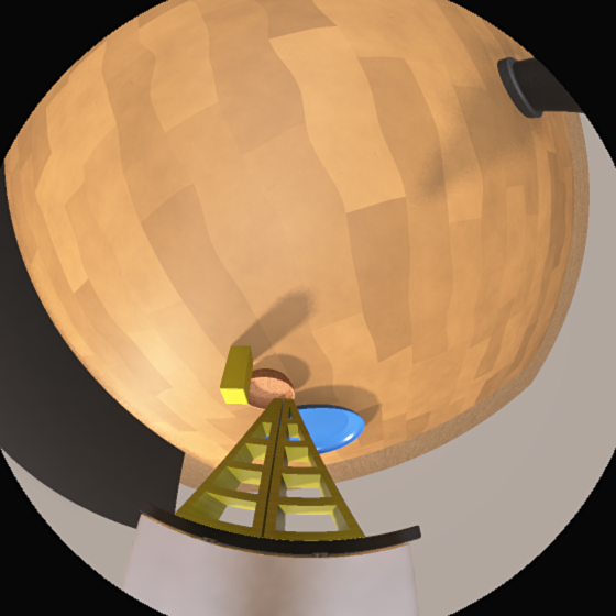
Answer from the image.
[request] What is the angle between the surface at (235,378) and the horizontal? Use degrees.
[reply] 90°
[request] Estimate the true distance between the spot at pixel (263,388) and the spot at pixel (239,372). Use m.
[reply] 0.08 metres
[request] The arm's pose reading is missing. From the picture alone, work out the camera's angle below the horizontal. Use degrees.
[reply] 59°
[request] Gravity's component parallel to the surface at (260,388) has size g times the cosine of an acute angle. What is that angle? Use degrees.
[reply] 90°
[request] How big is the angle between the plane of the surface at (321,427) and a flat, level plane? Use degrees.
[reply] 0°
